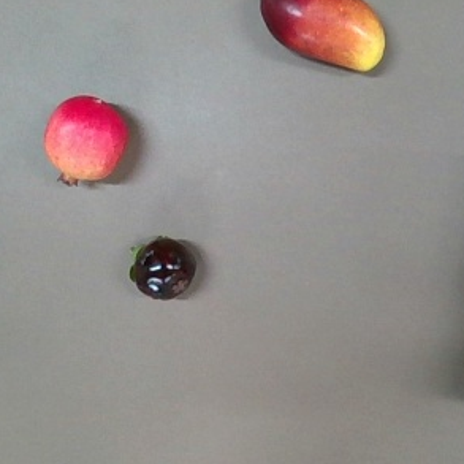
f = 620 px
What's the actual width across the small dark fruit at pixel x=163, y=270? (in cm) The true width of the small dark fruit at pixel x=163, y=270 is 5.8 cm.
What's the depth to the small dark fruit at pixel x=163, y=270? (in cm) The small dark fruit at pixel x=163, y=270 is at a depth of 58.7 cm.
